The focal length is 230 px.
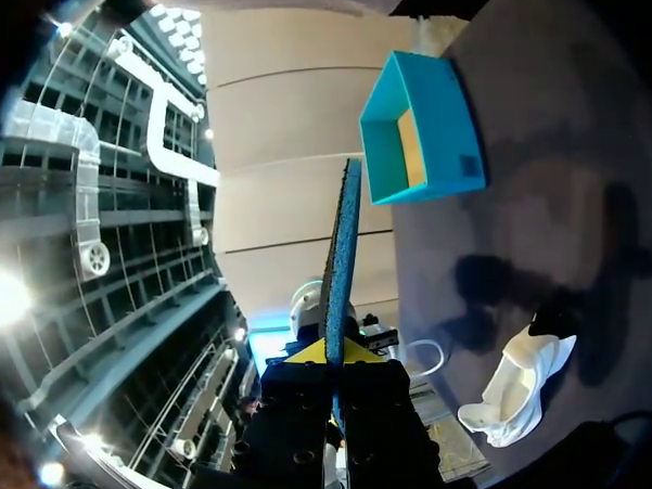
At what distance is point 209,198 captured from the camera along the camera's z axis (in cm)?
635.3

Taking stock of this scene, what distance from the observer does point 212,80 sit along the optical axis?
1.377 meters

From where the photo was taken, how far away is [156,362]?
11.201 feet

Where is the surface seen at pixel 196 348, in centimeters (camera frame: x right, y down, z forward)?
(-358.7, 279.7, 507.9)

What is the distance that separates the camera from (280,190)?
173.1cm

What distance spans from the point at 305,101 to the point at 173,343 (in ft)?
18.143

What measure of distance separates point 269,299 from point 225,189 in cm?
101.7

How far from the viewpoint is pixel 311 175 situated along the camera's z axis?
5.825ft

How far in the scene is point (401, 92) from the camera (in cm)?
48.5

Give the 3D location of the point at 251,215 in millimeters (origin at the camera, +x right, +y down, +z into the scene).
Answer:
(-571, -226, 1673)

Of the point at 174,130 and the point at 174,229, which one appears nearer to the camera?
the point at 174,130

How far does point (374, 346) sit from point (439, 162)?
307mm

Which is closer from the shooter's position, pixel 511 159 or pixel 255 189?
pixel 511 159

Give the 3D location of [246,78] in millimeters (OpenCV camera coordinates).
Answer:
(-661, -1364, 1428)

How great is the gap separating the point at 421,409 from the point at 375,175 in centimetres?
109.5

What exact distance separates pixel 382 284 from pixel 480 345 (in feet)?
4.819

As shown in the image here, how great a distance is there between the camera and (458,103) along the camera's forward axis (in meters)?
0.329

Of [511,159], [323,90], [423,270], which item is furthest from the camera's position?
[323,90]

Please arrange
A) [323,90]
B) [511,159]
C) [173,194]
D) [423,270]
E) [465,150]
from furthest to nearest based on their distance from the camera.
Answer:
[173,194]
[323,90]
[423,270]
[465,150]
[511,159]

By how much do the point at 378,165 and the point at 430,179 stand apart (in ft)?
1.272

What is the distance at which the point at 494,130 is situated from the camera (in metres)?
0.286

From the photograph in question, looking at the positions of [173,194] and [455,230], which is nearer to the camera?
[455,230]

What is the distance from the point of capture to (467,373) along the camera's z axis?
1.419 ft
